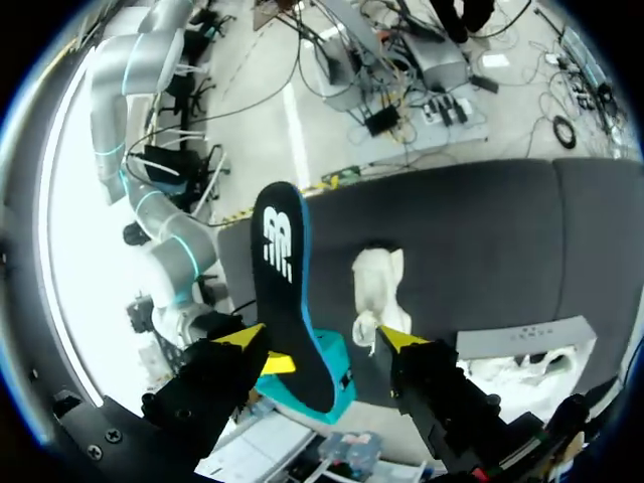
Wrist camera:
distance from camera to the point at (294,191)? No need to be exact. It's 6 inches away.
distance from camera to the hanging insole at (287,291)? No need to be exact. It's 7 inches away.
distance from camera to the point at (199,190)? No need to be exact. It's 82 inches away.
